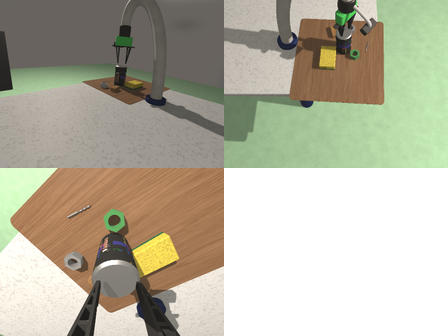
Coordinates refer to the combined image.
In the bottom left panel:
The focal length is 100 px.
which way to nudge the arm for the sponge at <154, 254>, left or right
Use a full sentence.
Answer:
To bring the tool in line with the sponge at <154, 254>, nudge it right.
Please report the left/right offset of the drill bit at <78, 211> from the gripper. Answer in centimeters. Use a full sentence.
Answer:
The off-center distance of the drill bit at <78, 211> from the gripper centerline is 7.6 centimeters to the left.
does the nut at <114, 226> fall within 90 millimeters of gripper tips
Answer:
nope
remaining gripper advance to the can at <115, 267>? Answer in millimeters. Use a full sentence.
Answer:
Along the gripper's pointing direction, the can at <115, 267> lies ahead of the fingertips by 11 millimeters.
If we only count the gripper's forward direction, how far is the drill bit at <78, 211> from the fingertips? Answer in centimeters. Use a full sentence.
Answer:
Projected onto the approach axis, the distance from the fingertips to the drill bit at <78, 211> comes to 12.9 centimeters.
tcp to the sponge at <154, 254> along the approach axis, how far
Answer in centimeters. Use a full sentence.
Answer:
Ignoring sideways offset, the sponge at <154, 254> is ahead of the fingertips along the gripper's axis by 10.4 centimeters.
